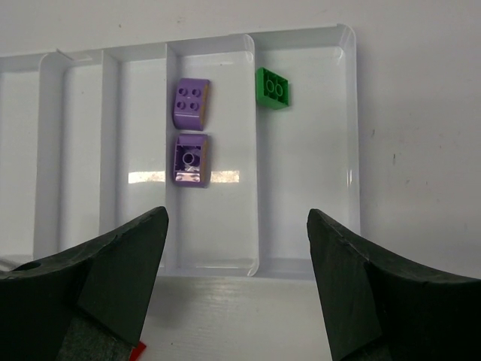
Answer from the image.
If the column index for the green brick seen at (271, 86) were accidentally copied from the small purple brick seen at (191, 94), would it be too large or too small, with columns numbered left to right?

too small

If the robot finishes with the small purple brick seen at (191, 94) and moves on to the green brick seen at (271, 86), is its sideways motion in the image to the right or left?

right

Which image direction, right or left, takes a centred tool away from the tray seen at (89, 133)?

right

